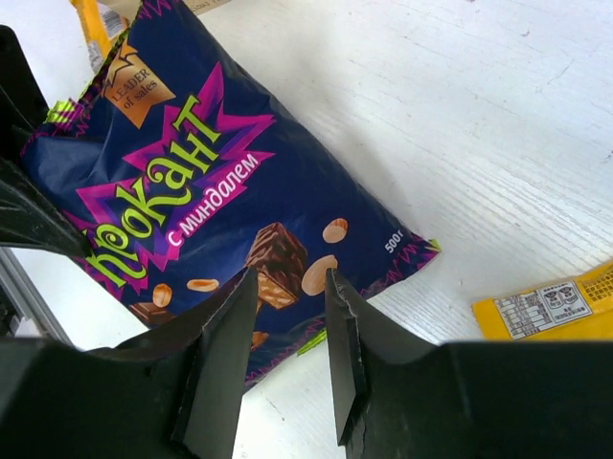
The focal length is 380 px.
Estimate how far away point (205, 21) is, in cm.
35.0
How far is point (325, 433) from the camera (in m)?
0.279
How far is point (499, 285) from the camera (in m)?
0.225
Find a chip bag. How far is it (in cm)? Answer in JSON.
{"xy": [190, 179], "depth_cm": 19.3}
